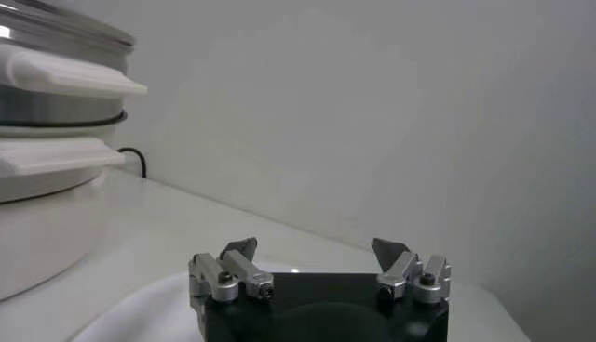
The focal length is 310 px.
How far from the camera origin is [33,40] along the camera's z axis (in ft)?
0.644

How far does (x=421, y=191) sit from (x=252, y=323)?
1.363 feet

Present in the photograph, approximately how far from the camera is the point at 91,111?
0.840 ft

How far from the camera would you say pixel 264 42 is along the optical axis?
1.624 ft

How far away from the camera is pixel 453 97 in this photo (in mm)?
447

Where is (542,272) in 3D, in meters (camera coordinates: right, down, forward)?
(0.375, 0.156, 0.470)

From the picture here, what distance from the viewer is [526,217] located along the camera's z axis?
1.503 ft

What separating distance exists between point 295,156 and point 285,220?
116 mm

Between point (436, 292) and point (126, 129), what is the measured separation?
0.596 metres

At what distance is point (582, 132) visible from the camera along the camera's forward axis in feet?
1.387

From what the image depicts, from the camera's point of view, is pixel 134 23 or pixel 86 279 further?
pixel 134 23

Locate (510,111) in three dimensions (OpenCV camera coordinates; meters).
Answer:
(0.301, -0.088, 0.435)

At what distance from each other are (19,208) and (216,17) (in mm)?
406

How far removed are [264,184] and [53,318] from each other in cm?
33.3

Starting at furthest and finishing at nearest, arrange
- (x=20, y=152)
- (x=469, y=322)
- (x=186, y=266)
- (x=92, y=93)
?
(x=469, y=322)
(x=186, y=266)
(x=92, y=93)
(x=20, y=152)

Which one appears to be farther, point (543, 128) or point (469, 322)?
point (543, 128)

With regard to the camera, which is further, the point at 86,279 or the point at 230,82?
the point at 230,82

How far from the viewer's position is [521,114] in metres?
0.433

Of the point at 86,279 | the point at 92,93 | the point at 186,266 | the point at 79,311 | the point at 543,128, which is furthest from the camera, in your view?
the point at 543,128

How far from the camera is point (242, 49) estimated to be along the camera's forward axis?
505 millimetres

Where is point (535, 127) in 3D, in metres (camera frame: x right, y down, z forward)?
(0.335, -0.064, 0.433)

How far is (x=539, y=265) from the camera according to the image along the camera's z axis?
46.8 centimetres

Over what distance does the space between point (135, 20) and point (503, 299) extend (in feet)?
2.565
